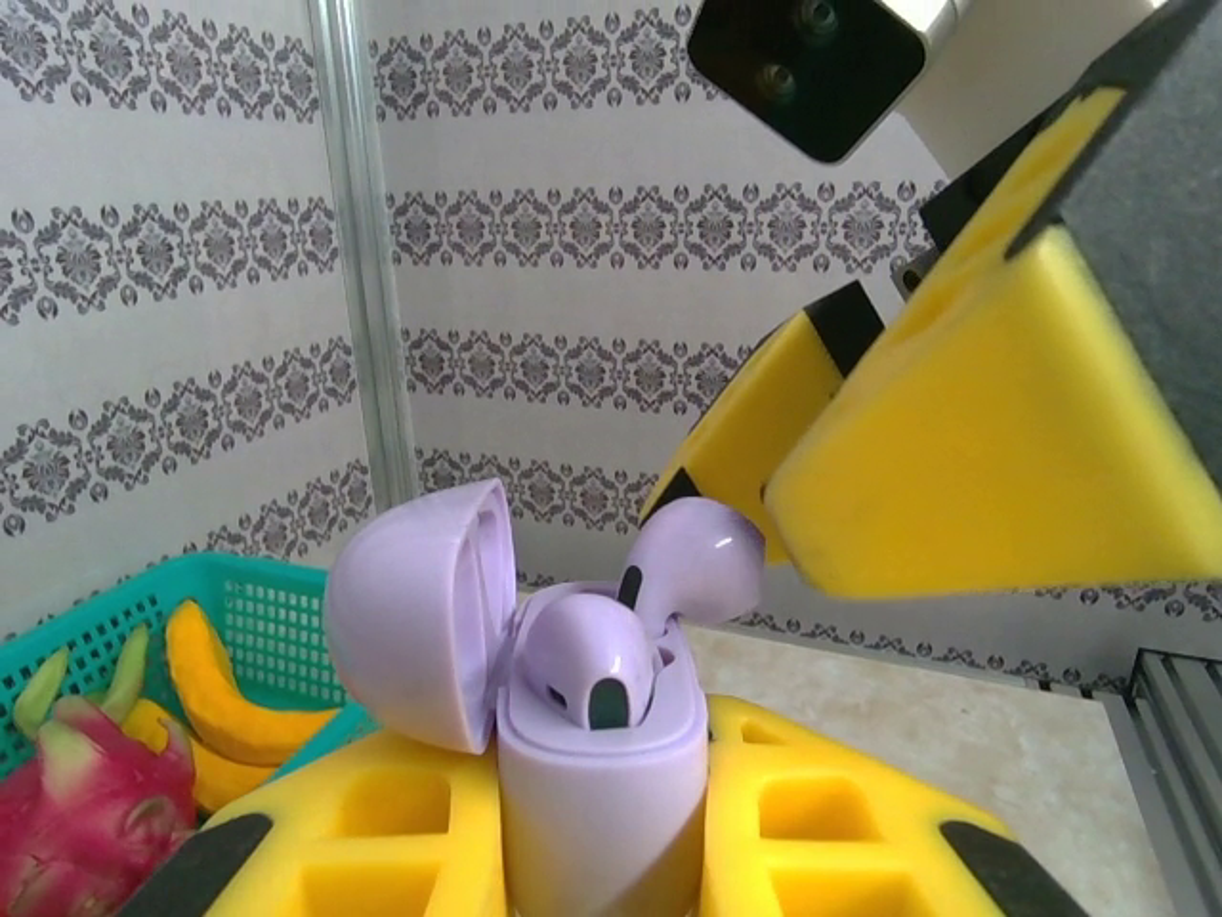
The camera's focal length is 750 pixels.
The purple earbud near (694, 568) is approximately 1.7 cm in width.
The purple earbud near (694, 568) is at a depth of 8.7 cm.
